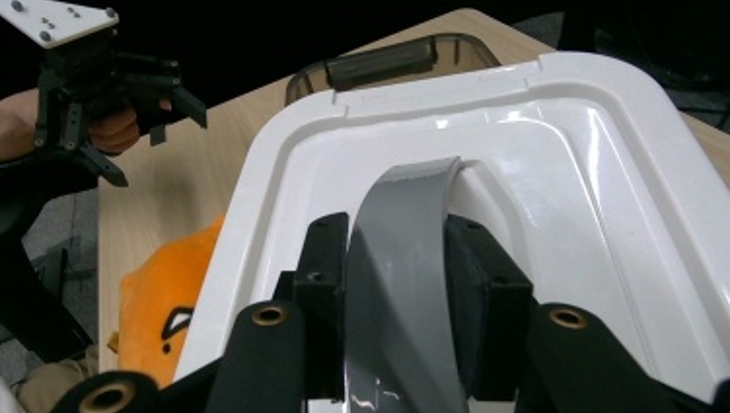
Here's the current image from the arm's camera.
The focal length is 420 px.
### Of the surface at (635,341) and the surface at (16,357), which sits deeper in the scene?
the surface at (16,357)

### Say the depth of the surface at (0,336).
about 1232mm

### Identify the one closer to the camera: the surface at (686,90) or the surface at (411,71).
the surface at (411,71)

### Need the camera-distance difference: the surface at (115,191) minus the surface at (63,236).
about -1033mm

